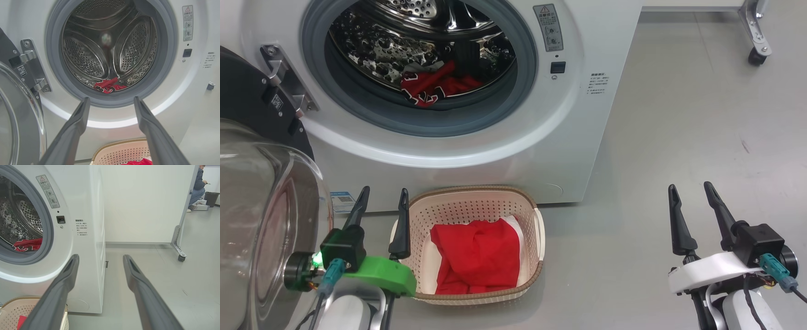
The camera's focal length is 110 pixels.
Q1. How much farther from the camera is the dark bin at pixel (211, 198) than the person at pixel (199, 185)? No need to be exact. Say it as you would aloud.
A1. Four hundred eighty-five millimetres.

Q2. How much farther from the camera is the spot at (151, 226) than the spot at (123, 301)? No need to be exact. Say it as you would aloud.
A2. Three hundred fourteen millimetres.

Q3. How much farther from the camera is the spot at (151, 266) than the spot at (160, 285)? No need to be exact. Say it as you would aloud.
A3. One hundred thirty-five millimetres.

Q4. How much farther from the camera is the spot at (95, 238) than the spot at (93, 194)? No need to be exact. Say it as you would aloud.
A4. Forty-nine millimetres.

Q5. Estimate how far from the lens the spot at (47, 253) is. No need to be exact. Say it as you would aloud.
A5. Three hundred twenty-three millimetres.

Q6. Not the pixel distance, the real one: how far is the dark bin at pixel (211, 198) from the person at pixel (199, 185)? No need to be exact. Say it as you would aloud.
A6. Seven hundred fifty-nine millimetres.

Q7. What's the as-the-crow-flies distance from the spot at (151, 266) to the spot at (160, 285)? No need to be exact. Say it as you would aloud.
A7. One hundred fifty-seven millimetres.

